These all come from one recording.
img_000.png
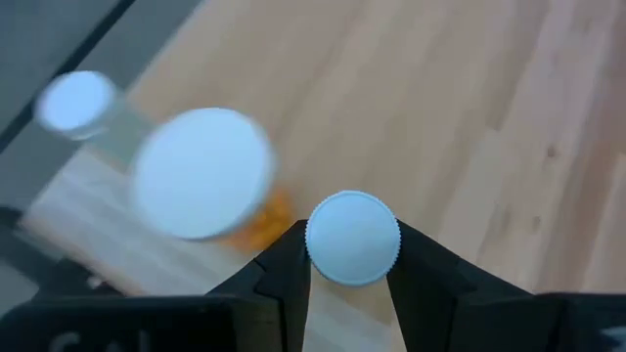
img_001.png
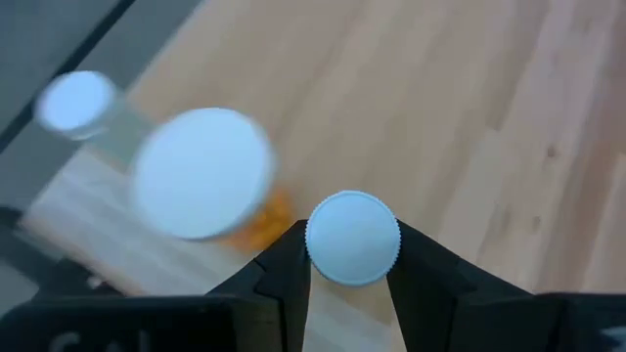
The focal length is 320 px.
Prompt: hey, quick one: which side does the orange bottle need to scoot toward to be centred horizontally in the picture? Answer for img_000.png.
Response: Right

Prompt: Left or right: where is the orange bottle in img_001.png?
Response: Left

